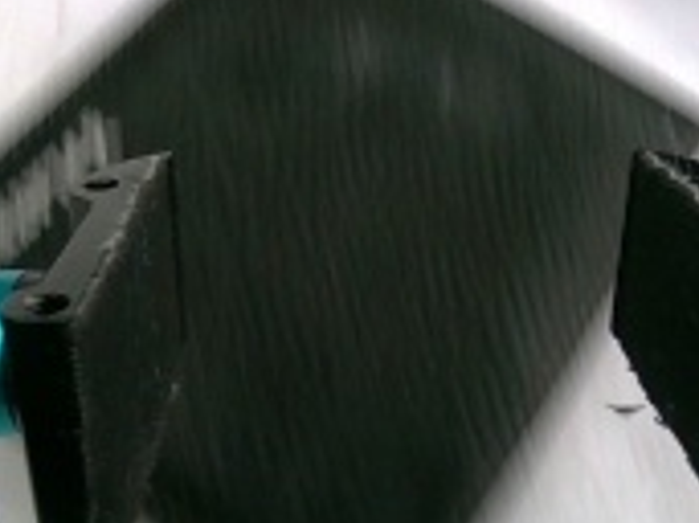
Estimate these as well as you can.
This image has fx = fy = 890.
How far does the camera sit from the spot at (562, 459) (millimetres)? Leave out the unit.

139

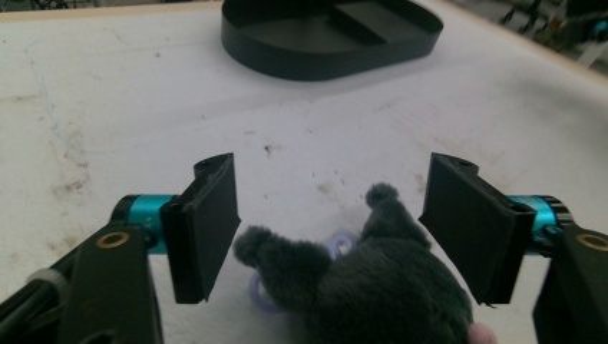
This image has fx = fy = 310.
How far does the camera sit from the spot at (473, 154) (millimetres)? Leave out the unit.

265

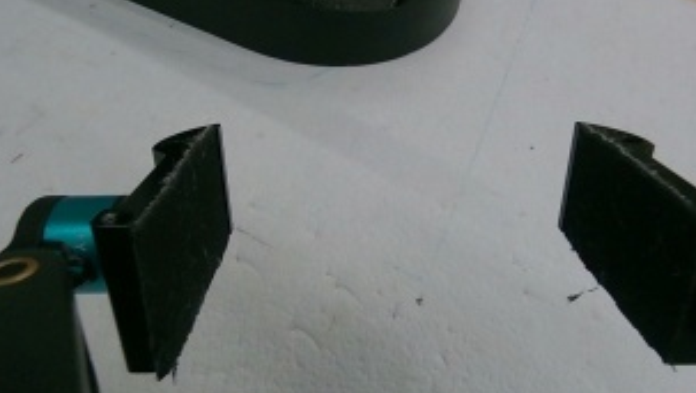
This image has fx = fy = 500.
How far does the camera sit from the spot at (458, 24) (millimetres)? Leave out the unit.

251

